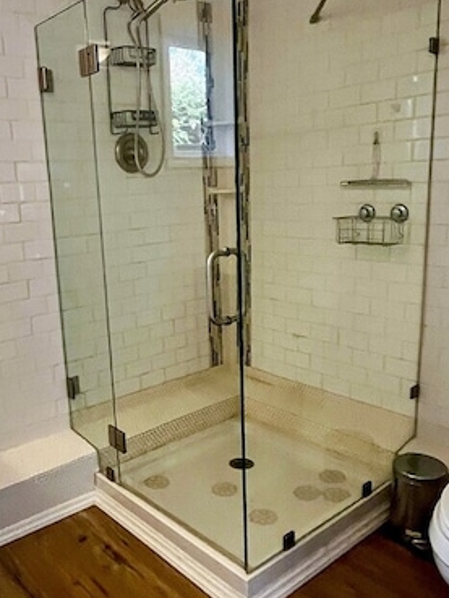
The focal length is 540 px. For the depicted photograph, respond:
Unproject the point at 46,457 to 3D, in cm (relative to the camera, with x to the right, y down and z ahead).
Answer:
(-82, 72, 237)

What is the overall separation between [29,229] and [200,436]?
1.28 meters

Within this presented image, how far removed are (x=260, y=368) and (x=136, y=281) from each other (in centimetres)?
77

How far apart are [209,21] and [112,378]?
5.64ft

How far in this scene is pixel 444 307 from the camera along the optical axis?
2.40 meters

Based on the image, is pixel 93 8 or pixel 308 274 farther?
pixel 308 274

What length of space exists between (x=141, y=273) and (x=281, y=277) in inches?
29.2

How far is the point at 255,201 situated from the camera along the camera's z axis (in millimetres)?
2772

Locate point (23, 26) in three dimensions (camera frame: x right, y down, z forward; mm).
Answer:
(-869, -1161, 2248)

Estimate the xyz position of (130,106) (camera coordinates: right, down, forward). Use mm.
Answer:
(-470, -929, 2595)

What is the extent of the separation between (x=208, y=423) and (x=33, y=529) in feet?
3.07

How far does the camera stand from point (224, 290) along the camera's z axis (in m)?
2.44

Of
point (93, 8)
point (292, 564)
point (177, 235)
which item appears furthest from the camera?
point (177, 235)

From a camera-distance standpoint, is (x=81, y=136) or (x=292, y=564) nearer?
(x=292, y=564)

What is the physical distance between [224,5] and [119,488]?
2.11 m

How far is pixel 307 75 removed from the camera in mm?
2722

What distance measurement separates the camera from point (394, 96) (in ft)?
8.16

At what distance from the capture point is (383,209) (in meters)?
2.59

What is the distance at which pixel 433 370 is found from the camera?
2.47m

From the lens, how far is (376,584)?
2016 millimetres

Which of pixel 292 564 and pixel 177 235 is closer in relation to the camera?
pixel 292 564

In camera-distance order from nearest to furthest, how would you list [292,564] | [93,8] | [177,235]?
[292,564]
[93,8]
[177,235]

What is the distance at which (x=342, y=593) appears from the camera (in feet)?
6.43
